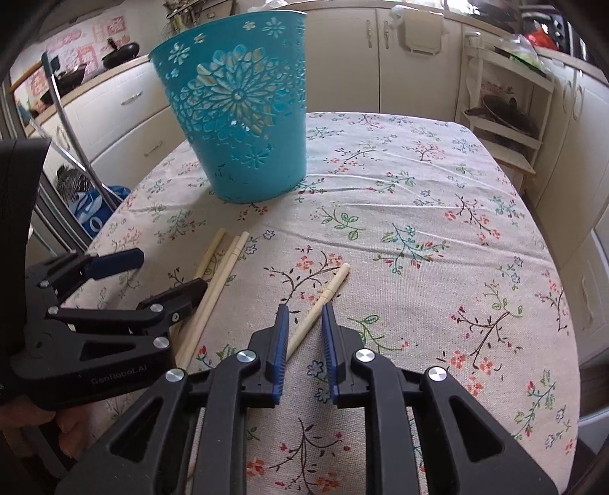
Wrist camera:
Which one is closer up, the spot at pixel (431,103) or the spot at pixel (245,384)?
Closer: the spot at pixel (245,384)
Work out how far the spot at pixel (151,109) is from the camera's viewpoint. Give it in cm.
Looks like 89.5 cm.
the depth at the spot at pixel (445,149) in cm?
About 23.6 cm from the camera.
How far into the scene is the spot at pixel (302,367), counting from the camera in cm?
11.4 cm from the camera.
